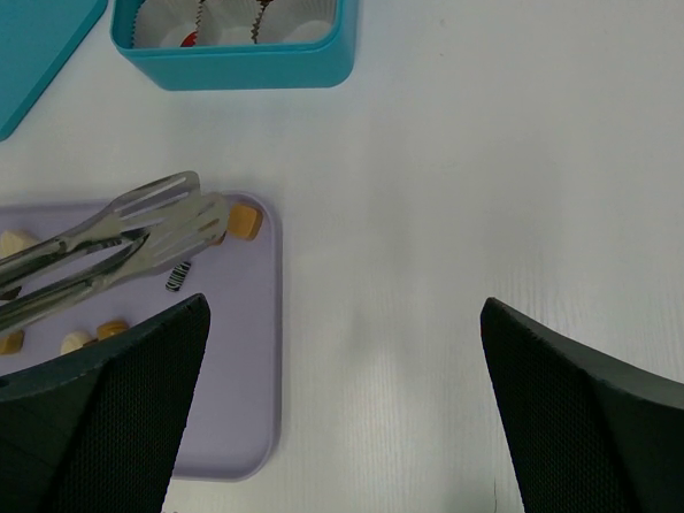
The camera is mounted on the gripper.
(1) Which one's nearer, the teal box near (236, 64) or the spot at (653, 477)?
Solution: The spot at (653, 477) is nearer.
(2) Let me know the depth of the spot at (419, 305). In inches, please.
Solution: Roughly 13.2 inches from the viewpoint.
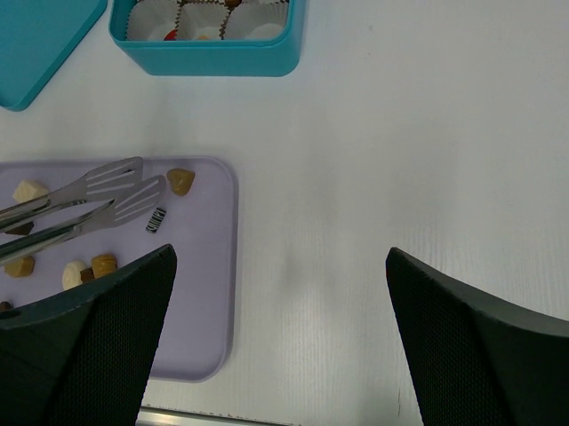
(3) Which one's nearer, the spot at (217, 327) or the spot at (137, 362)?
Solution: The spot at (137, 362) is nearer.
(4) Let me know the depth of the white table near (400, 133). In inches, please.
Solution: Roughly 13.1 inches from the viewpoint.
